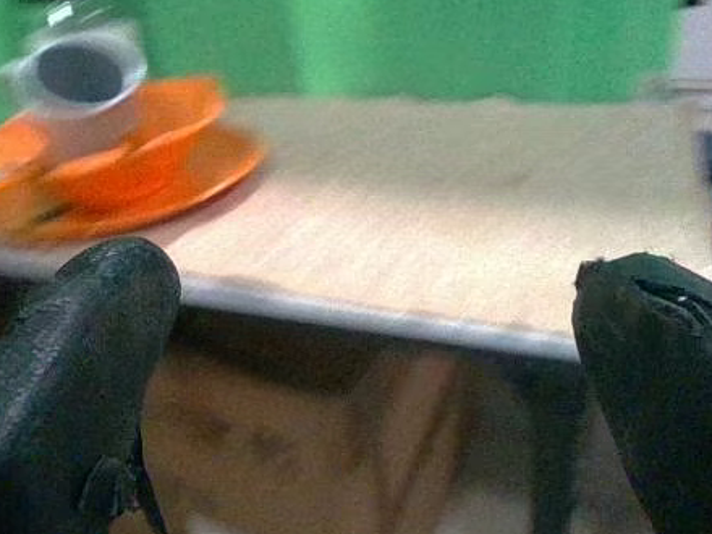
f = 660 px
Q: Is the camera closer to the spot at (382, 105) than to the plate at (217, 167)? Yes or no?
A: No
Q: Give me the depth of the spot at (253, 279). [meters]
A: ~0.373 meters
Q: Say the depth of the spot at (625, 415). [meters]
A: ~0.089 meters
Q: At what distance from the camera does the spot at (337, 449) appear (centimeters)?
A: ~60.6 centimeters
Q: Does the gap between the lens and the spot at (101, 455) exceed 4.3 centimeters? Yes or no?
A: Yes
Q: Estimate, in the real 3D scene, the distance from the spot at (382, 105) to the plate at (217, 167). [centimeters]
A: ~18.7 centimeters
